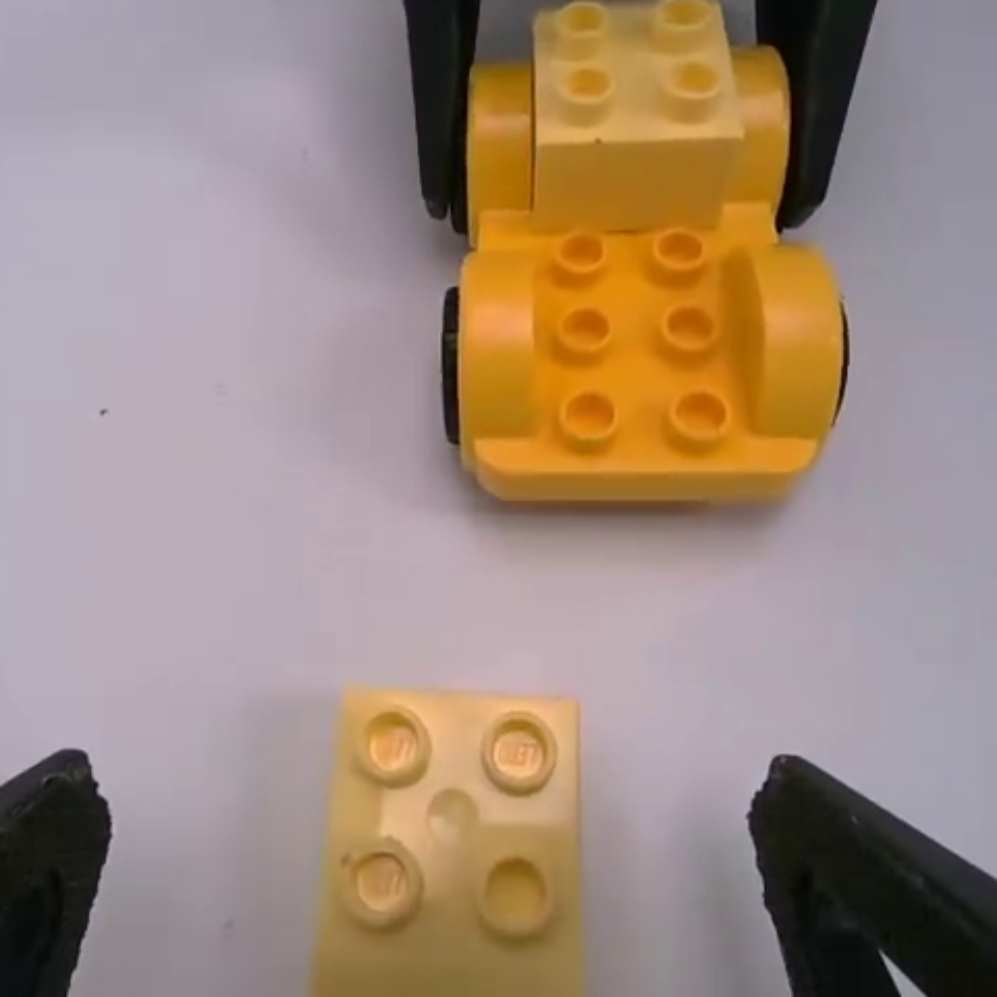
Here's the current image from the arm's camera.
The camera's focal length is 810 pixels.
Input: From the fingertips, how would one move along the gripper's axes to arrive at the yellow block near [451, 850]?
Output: 0.3 cm right, 0.8 cm down, 0.0 cm back
